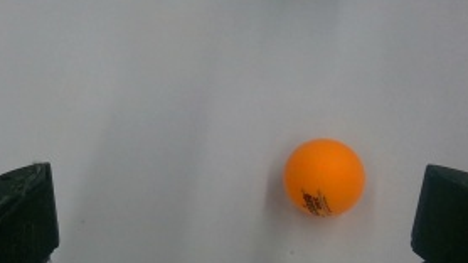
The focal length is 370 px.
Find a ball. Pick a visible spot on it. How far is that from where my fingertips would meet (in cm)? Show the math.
Where the fingertips would meet: at (233, 176), depth ≈ 11.4 cm
Ball: at (324, 177), depth ≈ 17.4 cm
Ahead = object depth - fingertip depth = 17.4 - 11.4 = 6.0 cm
Right of the fingertips ≈ 4.9 cm
Down from the fingertips ≈ 0.5 cm
Straight-line distance = sqrt(ahead^2 + right^2 + down^2) = sqrt(6.0^2 + 4.9^2 + 0.5^2) = 7.8 cm
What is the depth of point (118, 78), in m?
0.268
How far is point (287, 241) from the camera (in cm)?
20.3
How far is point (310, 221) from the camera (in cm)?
20.5
